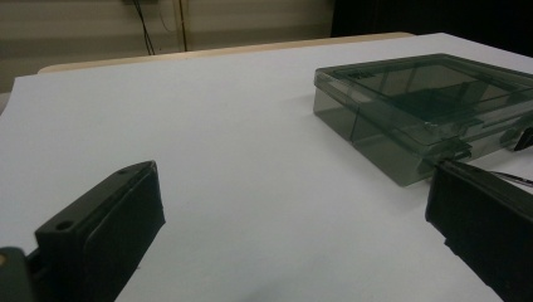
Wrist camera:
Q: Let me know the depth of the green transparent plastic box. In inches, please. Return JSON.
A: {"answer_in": 7.7}
